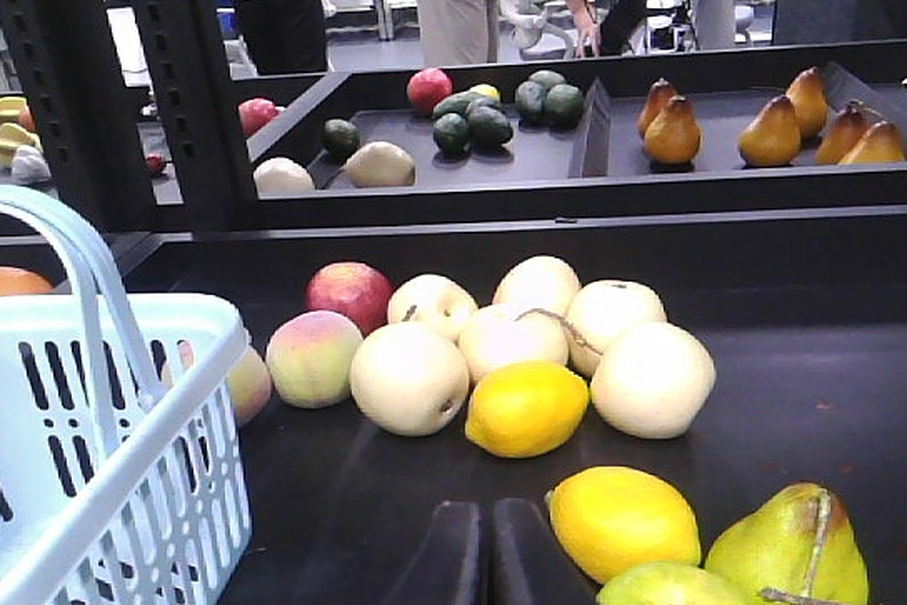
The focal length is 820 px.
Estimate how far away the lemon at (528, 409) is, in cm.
56.8
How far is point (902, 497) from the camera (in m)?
0.514
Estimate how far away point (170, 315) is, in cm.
47.6
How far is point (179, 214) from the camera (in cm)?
92.8
